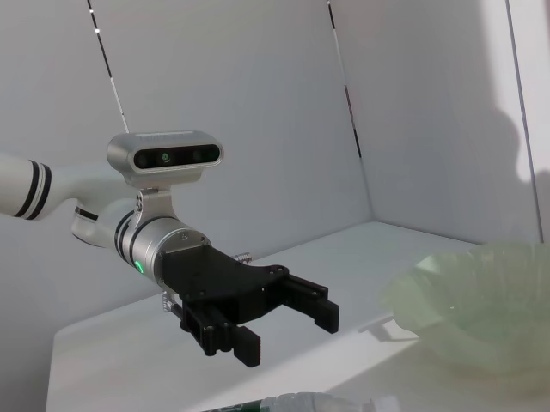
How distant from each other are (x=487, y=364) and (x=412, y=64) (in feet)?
1.603

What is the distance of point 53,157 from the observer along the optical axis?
0.844 meters

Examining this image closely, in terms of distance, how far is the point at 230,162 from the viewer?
0.933 m

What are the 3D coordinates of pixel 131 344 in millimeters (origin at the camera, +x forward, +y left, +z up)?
(708, 202, -186)

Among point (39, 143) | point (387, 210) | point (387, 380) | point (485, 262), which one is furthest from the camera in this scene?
point (387, 210)

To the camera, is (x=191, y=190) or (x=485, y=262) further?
(x=191, y=190)

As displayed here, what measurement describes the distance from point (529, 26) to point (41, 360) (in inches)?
33.79

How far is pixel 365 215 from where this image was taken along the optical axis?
1.029 metres

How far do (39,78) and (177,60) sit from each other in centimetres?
21.6

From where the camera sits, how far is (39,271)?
85.2 centimetres

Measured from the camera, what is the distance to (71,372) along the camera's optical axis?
26.24 inches

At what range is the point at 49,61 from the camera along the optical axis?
82.1 centimetres

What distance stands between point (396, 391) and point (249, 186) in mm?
560

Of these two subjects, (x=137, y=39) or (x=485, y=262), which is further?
(x=137, y=39)

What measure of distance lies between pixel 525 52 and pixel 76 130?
65.9 centimetres

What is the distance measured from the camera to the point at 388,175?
933 millimetres

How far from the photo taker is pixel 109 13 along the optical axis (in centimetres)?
83.7

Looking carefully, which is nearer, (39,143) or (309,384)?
(309,384)

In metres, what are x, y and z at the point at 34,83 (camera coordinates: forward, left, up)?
(0.819, 0.383, 0.193)

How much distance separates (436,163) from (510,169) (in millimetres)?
146

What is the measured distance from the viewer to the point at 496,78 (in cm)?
63.6

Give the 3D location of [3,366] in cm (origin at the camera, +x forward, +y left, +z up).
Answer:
(85.3, 45.0, -26.0)

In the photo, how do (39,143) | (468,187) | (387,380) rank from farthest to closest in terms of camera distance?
(39,143), (468,187), (387,380)
